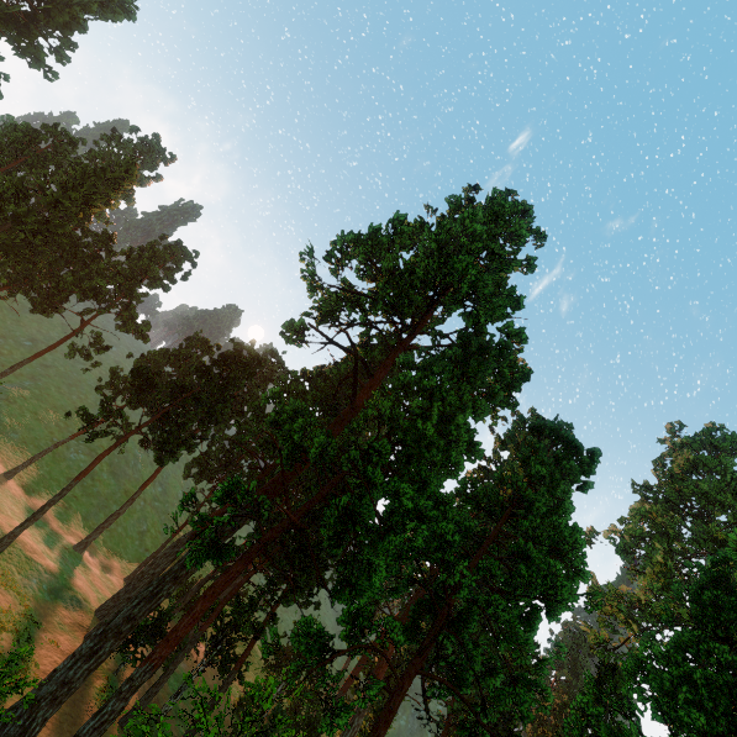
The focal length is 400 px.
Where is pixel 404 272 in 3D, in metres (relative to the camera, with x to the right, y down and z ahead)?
(2.55, -6.82, 27.79)

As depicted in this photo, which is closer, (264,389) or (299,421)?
(299,421)

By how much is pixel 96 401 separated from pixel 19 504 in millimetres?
37497

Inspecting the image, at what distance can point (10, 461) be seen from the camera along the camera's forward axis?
42.9 meters

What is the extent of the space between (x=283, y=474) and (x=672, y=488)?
53.8 m

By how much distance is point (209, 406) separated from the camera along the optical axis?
3684cm

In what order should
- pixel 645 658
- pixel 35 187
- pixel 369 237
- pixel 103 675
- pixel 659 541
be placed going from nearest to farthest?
pixel 645 658 → pixel 369 237 → pixel 103 675 → pixel 659 541 → pixel 35 187

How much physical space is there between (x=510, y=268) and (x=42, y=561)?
4537 cm

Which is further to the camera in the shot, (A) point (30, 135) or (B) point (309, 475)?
(A) point (30, 135)

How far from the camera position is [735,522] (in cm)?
4437

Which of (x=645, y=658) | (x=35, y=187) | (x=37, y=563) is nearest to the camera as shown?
(x=645, y=658)

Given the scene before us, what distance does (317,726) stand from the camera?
121 feet

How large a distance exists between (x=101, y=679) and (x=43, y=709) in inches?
427

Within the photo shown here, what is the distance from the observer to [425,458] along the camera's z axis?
19.0 metres

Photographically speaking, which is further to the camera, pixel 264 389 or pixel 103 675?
pixel 264 389

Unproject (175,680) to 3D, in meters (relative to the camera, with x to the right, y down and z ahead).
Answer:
(-17.27, 28.04, 35.99)

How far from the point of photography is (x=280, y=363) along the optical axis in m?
52.4

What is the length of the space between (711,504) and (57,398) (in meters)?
90.2

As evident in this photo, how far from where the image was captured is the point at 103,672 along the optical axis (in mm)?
27709

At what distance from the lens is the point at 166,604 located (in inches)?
1911

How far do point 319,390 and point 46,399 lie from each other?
45742 mm

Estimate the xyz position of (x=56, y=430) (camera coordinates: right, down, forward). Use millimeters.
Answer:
(-43163, 8508, 54788)

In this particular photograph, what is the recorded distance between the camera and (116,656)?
30.4 meters
